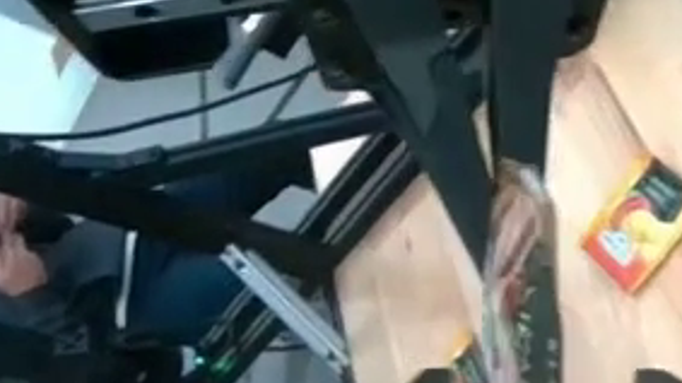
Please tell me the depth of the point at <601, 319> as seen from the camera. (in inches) 18.5
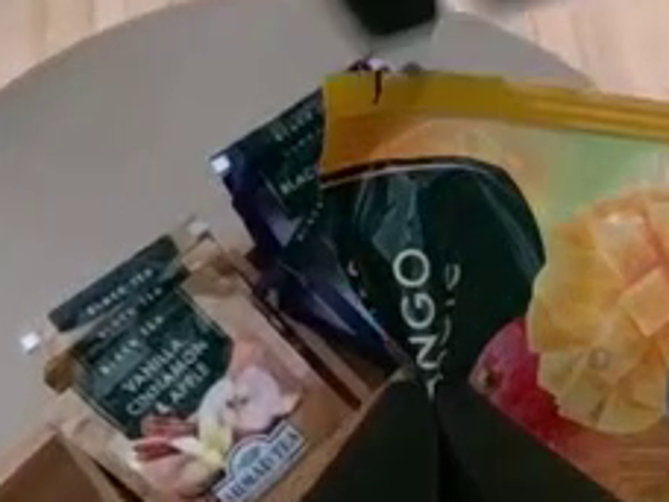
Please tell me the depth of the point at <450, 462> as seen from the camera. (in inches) 3.4
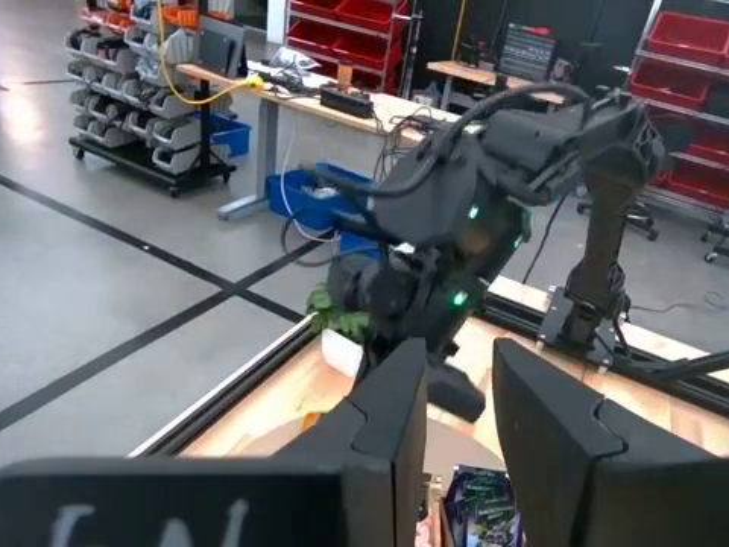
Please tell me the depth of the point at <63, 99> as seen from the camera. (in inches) 173.1
